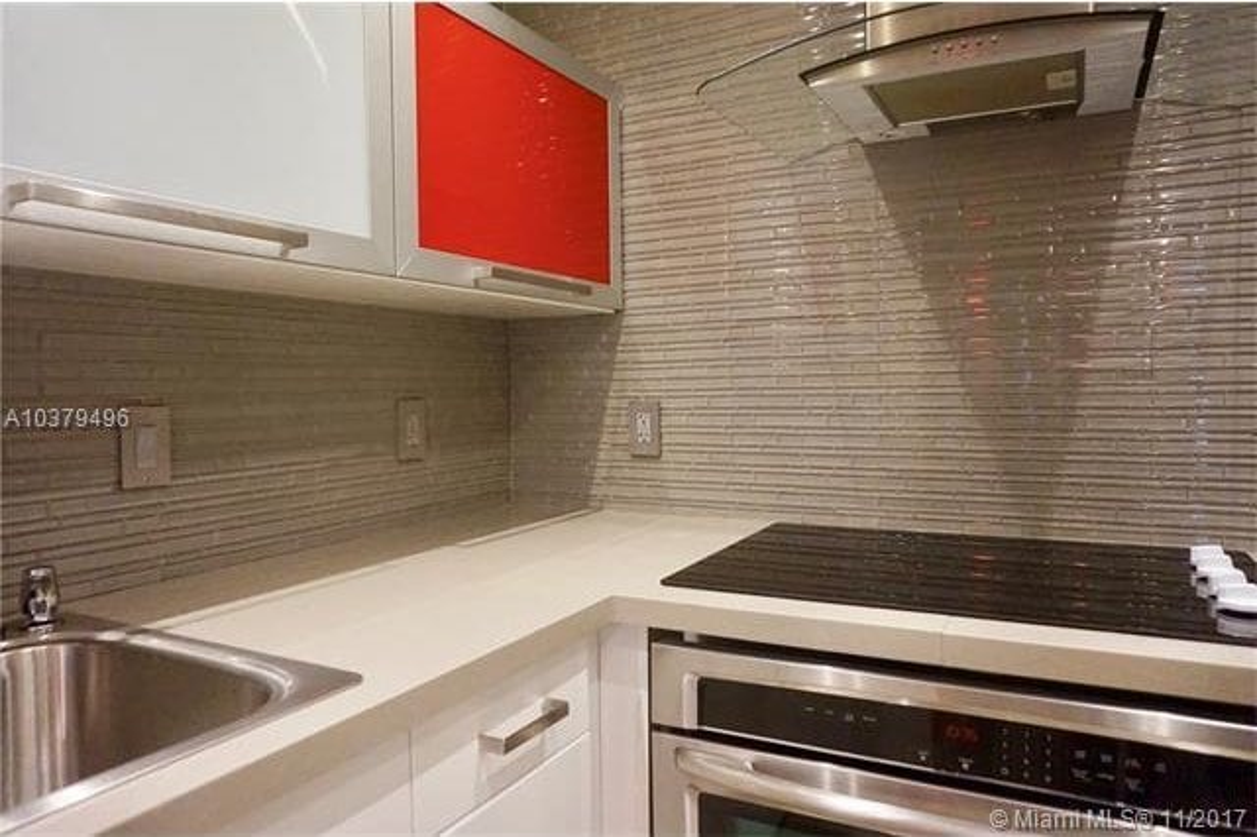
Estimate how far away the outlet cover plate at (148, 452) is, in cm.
113.1
